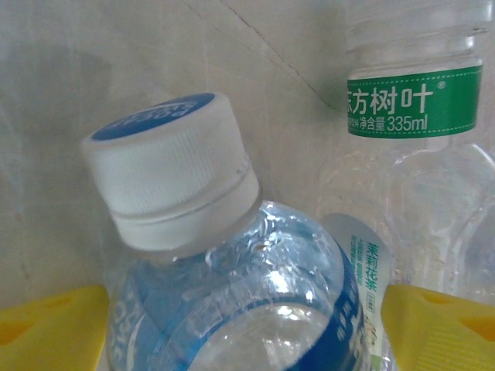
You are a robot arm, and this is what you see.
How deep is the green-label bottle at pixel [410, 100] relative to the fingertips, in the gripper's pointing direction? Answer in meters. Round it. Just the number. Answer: 0.02
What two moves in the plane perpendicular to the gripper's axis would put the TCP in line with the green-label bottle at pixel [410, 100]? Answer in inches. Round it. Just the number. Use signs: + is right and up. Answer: [+2, +2]
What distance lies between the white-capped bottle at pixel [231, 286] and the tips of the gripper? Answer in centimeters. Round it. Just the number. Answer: 4
